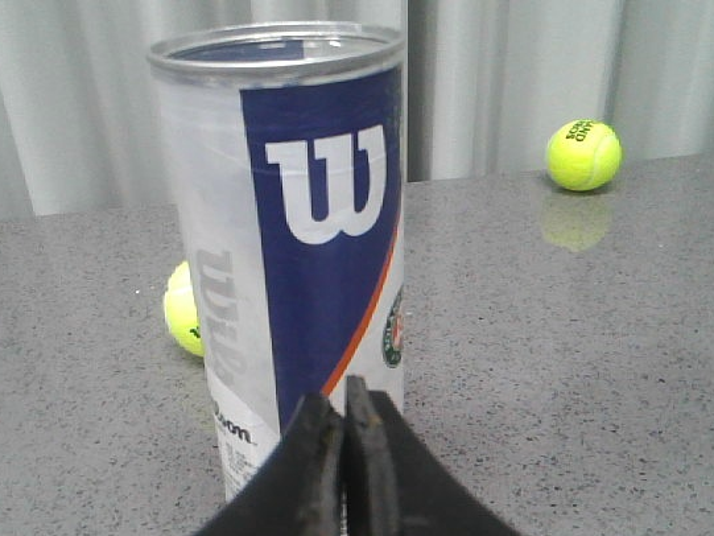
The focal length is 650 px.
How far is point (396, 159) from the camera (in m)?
0.191
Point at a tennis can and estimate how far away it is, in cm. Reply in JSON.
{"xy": [280, 111], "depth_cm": 16.5}
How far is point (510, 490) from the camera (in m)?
0.309
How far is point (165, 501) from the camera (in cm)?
31.3
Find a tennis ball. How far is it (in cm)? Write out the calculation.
Location: (585, 151)
Edges: (584, 119), (584, 190)
Apparent size = 190 − 119 = 71 px
Real size ≈ 6.5 cm
Distance = focal length × real size ÷ apparent size = 650 × 6.5 ÷ 71 = 59.5 cm
